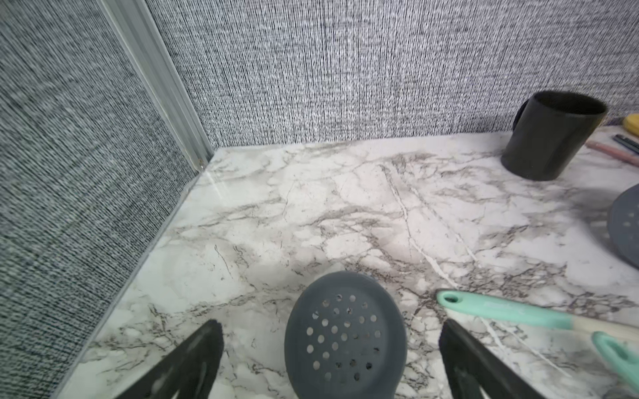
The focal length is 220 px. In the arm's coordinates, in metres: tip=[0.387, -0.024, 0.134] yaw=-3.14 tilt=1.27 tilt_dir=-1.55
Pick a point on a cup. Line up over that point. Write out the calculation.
Cup: at (557, 118)
Where the gripper would land: (335, 387)
Offset right in the image ≈ 0.289 m
Offset up in the image ≈ 0.237 m
Image right, in the arm's axes = (cos(yaw), sin(yaw)) = (cos(-3.14), sin(-3.14)) = (-1.000, -0.002)
Image up, in the arm's axes = (-sin(yaw), cos(yaw)) = (0.002, -1.000)
Move = offset right * image right + offset up * image up = 0.289 * (-1.000, -0.002) + 0.237 * (0.002, -1.000) = (-0.289, -0.238) m
New position = tip + move = (0.387, -0.024) + (-0.289, -0.238) = (0.098, -0.262) m
Length of the move = sqrt((-0.289)^2 + (-0.238)^2) = 0.374 m
Lined up to begin with (within 0.02 m)? 0.374 >= 0.02, so no
